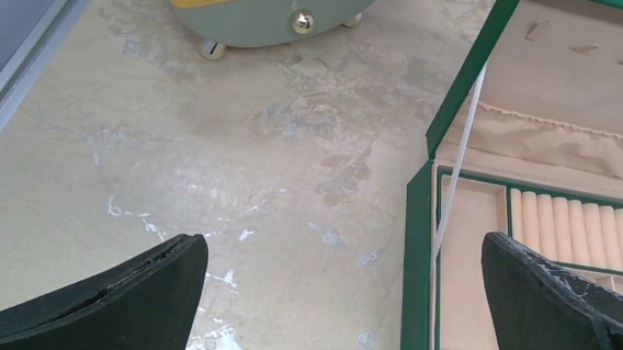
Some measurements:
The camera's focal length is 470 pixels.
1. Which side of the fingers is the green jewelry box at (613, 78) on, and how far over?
Right by 19.8 cm
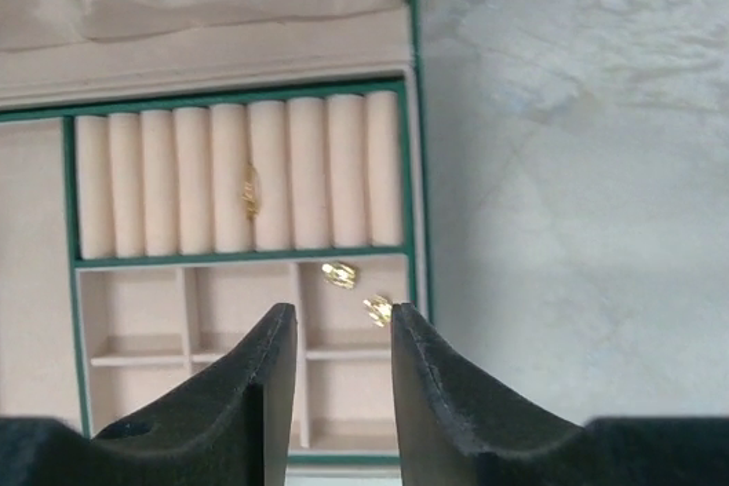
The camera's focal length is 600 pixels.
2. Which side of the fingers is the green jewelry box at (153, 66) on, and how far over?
Left by 8.0 cm
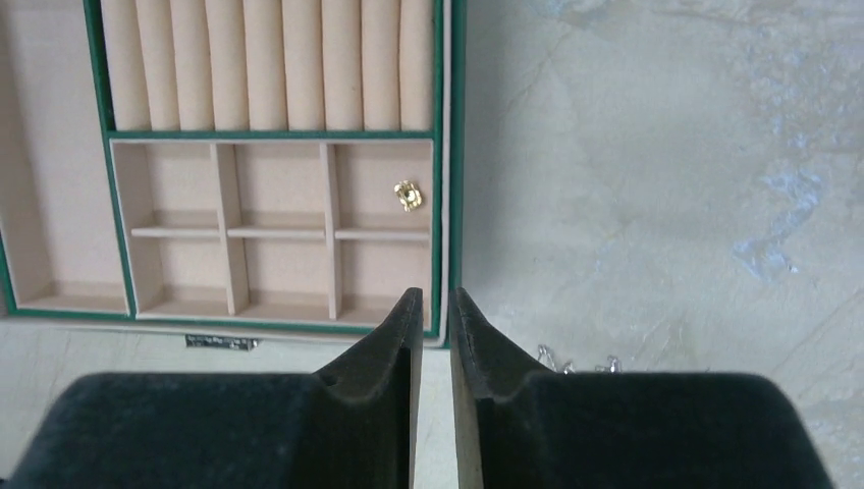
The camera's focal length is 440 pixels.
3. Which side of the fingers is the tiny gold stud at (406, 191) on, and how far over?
Left by 1.4 cm
